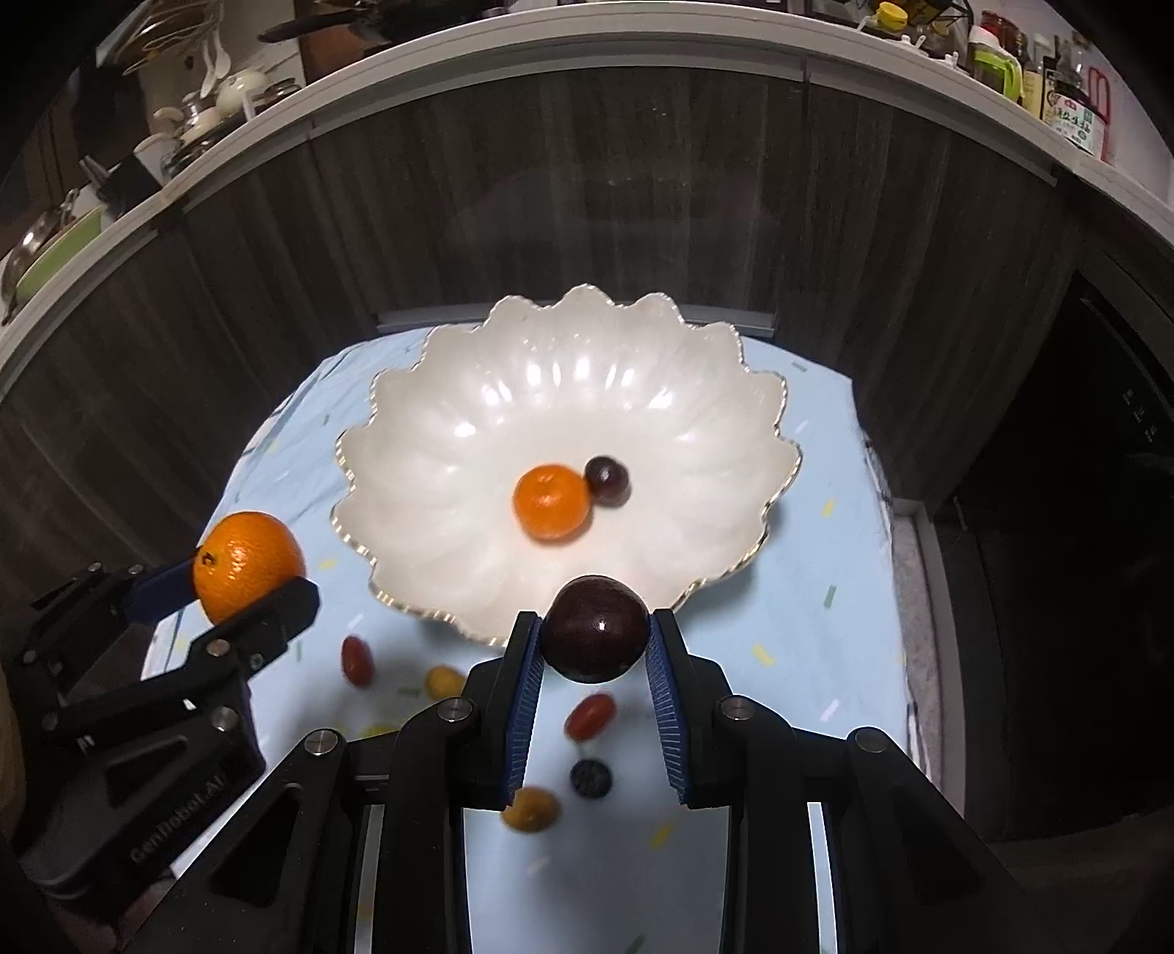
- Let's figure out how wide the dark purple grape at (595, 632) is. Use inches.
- Approx. 1.0 in.
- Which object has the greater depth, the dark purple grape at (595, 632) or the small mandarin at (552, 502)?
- The small mandarin.
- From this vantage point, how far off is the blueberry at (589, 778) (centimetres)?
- Approx. 19.3 cm.
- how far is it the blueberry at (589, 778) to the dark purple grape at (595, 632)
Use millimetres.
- Approx. 135 mm.
